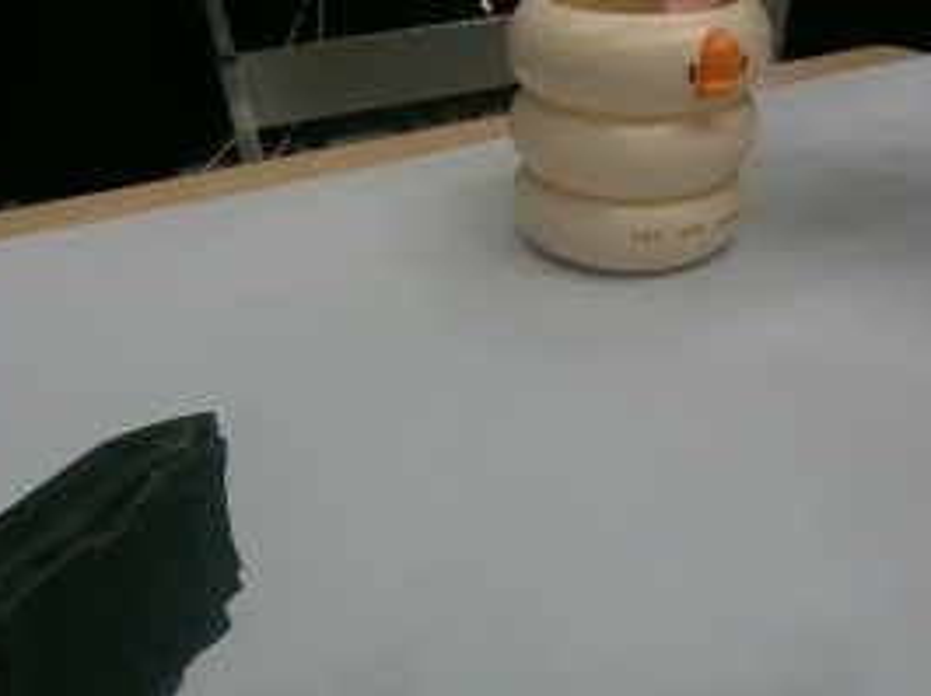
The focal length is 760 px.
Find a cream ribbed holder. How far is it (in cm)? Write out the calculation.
Pixel: (635, 106)
Endpoints: (512, 136), (754, 136)
Size in the image = 754 − 512 = 242 px
Physical size ≈ 9.6 cm
Distance from the camera = focal length × physical size / size in the image = 760 × 9.6 / 242 = 30.1 cm
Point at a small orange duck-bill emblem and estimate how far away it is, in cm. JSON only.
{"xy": [722, 64], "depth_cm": 26.5}
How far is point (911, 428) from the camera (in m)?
0.242
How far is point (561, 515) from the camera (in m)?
0.217
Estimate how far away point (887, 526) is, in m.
0.211
